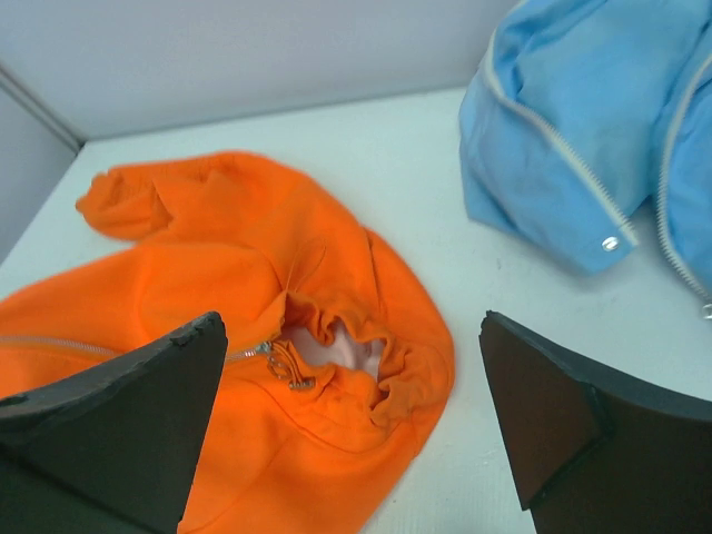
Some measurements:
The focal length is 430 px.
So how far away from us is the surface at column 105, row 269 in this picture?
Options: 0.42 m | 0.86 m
0.42 m
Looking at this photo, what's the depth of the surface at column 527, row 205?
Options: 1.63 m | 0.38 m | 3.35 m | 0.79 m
0.38 m
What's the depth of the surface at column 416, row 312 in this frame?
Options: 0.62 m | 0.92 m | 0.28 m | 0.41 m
0.41 m
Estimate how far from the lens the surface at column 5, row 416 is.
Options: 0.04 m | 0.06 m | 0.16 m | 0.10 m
0.06 m
